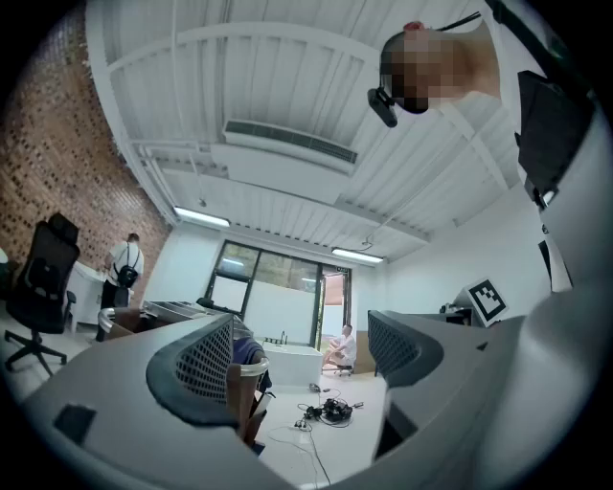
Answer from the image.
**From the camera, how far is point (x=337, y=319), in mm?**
~3536 millimetres.

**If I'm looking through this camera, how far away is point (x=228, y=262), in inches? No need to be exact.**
~132 inches.

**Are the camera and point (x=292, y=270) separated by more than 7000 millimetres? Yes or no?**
No.

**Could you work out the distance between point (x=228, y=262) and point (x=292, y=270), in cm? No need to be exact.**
~164 centimetres.

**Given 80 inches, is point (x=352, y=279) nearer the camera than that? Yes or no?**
No.

